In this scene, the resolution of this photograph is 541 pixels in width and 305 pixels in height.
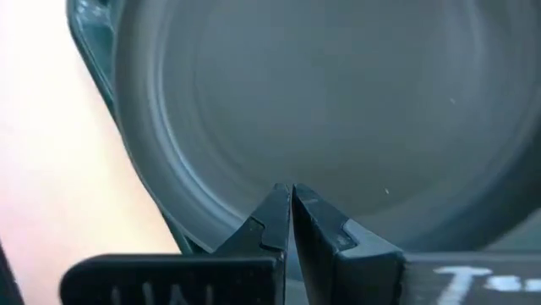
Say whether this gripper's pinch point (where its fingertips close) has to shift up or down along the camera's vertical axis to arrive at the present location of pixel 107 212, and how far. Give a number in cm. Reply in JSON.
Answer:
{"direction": "down", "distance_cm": 3.1}

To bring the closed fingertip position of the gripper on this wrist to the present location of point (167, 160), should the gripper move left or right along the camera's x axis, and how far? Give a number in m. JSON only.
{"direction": "left", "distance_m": 0.078}

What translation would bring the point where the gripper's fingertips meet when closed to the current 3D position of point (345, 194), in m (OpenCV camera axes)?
(0.036, 0.008, 0.058)

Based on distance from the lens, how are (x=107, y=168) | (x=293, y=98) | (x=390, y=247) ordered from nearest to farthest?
(x=390, y=247)
(x=293, y=98)
(x=107, y=168)

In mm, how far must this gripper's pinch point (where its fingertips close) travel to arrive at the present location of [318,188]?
66

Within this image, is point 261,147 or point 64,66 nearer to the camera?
point 261,147

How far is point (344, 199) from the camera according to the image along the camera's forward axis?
167 millimetres

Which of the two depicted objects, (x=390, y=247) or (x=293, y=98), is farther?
(x=293, y=98)

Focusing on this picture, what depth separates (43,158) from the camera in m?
0.243

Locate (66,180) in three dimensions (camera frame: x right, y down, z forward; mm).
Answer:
(-174, 25, 235)

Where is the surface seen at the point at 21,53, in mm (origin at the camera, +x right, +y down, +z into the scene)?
(-230, -90, 254)

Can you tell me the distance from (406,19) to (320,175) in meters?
0.106

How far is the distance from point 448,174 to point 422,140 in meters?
0.023

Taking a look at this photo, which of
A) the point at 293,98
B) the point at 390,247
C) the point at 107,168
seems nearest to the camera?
the point at 390,247

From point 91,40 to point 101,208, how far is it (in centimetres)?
13.4

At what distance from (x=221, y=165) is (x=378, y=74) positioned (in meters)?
0.114

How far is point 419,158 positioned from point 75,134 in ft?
0.862

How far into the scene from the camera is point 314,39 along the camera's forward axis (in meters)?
0.177

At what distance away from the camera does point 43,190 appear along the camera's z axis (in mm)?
242

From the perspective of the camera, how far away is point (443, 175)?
15.2 centimetres

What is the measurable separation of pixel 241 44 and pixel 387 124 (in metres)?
0.107

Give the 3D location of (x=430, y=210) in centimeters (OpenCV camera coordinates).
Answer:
(8.9, 3.3, 15.1)

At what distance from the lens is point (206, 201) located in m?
0.182

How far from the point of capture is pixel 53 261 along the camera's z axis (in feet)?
0.776

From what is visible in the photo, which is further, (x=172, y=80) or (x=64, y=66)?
(x=64, y=66)

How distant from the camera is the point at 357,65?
16.8cm

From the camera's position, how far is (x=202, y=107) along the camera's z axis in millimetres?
189
